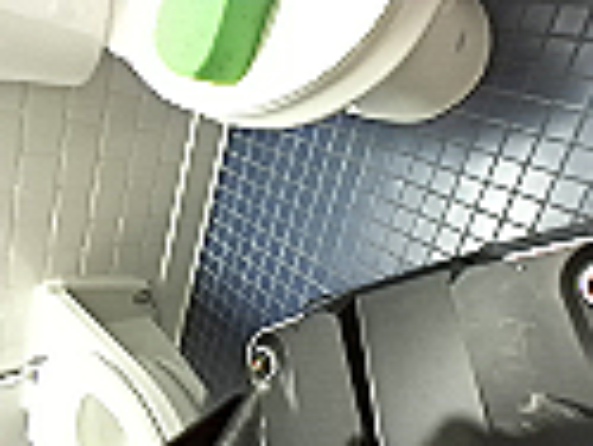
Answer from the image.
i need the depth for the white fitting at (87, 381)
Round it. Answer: around 80 cm
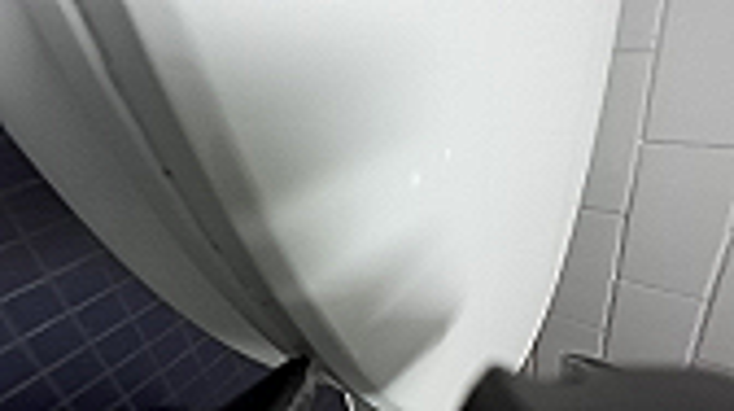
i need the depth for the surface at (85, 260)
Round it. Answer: around 48 cm
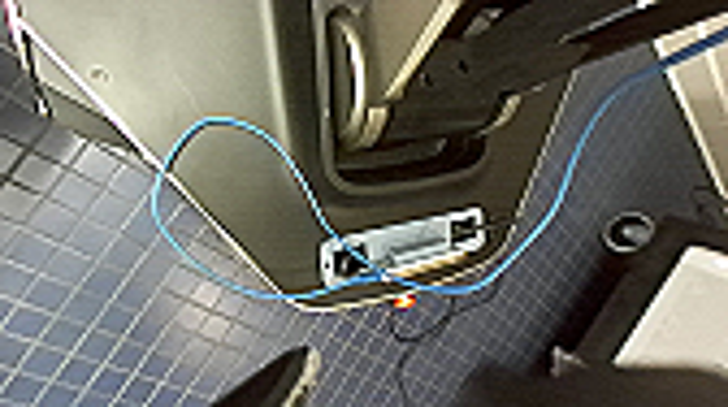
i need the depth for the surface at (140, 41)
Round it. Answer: around 31 cm
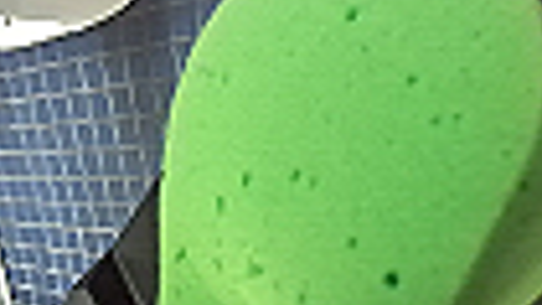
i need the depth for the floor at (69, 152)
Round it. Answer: around 84 cm
